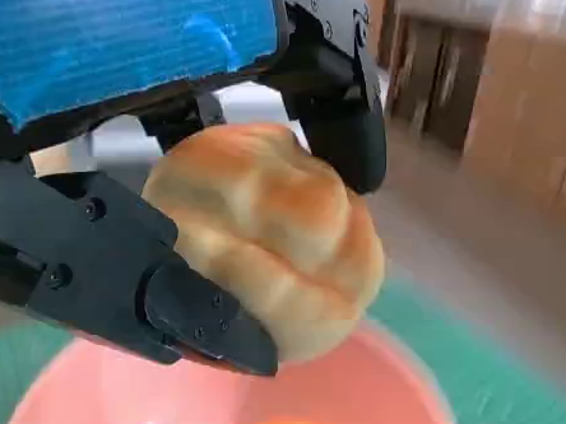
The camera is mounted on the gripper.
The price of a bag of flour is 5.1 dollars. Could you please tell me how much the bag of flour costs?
The bag of flour costs 5.1 dollars.
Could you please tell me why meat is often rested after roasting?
Resting lets the juices settle back through the meat, so less is lost when it is carved.
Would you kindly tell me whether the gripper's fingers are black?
Yes, the gripper's fingers are black.
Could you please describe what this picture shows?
A black robotic gripper holds a golden-brown bread roll above a pink, round container on a green surface, with a blurry room behind.
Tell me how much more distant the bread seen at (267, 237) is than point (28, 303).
Roughly 2.1 inches.
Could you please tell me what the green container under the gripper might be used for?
The container is actually pink.
